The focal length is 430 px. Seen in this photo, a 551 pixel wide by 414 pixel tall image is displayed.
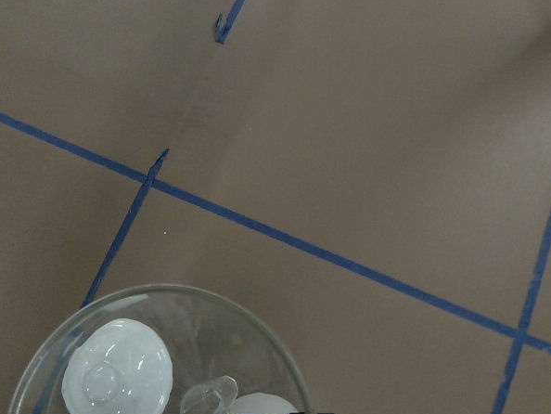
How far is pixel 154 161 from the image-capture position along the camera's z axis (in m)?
0.456

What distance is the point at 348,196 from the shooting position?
439 mm

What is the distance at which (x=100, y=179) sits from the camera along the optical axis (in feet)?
1.493

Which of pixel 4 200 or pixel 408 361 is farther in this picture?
pixel 4 200

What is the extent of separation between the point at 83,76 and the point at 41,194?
0.137 meters

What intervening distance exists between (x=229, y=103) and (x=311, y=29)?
125mm

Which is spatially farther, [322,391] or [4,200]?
[4,200]

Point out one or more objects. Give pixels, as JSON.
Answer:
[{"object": "funnel", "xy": [161, 303]}]

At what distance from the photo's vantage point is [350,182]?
0.442 meters

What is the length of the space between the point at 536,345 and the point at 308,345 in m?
0.216

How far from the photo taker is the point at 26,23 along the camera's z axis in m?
0.495

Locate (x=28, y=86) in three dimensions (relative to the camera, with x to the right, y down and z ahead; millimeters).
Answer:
(-273, -133, 479)

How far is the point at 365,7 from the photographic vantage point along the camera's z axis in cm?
48.2

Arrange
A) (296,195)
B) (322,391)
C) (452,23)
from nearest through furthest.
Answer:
(322,391), (296,195), (452,23)

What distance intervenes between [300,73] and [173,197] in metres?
0.189

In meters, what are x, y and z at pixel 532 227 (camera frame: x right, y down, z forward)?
(0.256, 0.021, 0.424)

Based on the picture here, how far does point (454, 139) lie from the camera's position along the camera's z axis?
445 mm

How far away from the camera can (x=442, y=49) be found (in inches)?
18.39
